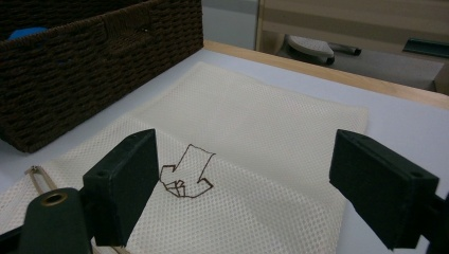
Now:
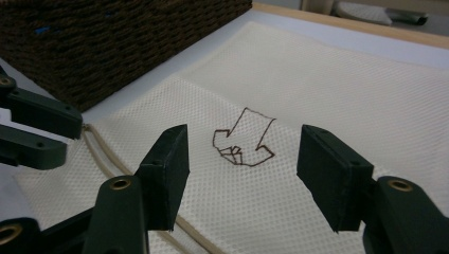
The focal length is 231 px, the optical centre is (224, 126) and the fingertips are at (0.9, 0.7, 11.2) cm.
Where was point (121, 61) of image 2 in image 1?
[74, 103]
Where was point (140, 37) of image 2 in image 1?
[93, 80]
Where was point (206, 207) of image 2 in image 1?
[150, 238]
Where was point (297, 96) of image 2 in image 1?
[236, 131]
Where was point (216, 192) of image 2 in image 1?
[160, 223]
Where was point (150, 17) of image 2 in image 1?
[104, 62]
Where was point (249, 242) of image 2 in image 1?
out of view
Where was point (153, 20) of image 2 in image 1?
[106, 64]
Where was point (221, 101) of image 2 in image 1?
[169, 138]
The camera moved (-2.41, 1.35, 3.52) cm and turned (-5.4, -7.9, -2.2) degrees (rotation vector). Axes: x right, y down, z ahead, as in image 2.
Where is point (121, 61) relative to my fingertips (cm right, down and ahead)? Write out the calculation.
Match in image 1: (74, 103)
Lens distortion: small
With the camera's turn undone = (74, 103) rotated by (5.4, 7.9, 2.2) degrees = (115, 78)
Parallax in y = 78 - 61 = 17 px
Pixels from centre = 78 - 126 = -48 px
Depth = (focal length * move down - pixels from centre * move ahead) / parallax = (231 * 1.35 - (-48) * 3.52) / 17 = (311.85 - (-168.96)) / 17 = 480.81 / 17 = 28.3 cm
Right of the camera = (x - centre x) * depth / focal length = (121 - 224) * 28.3 / 231 = -12.6 cm
Down from the camera = (y - centre y) * depth / focal length = (61 - 126) * 28.3 / 231 = -8.0 cm
Offset = (right, down, depth) - fingertips = (-12.6, -8.0, 28.3) - (0.9, 0.7, 11.2) = (-13.5, -8.7, 17.1) cm
If I closed now, would that point be between the fingertips? no
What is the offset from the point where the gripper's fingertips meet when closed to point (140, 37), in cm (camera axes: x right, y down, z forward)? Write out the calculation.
Match in image 1: (93, 80)
Lens distortion: small
With the camera's turn undone = (93, 80) rotated by (5.4, 7.9, 2.2) degrees = (132, 56)
Parallax in y = 56 - 37 = 19 px
Pixels from centre = 56 - 126 = -70 px
Depth = (focal length * move down - pixels from centre * move ahead) / parallax = (231 * 1.35 - (-70) * 3.52) / 19 = (311.85 - (-246.4)) / 19 = 558.25 / 19 = 29.4 cm
Right of the camera = (x - centre x) * depth / focal length = (140 - 224) * 29.4 / 231 = -10.7 cm
Down from the camera = (y - centre y) * depth / focal length = (37 - 126) * 29.4 / 231 = -11.3 cm
Offset = (right, down, depth) - fingertips = (-10.7, -11.3, 29.4) - (0.9, 0.7, 11.2) = (-11.6, -12.0, 18.2) cm
If I closed now, would that point be between the fingertips? no
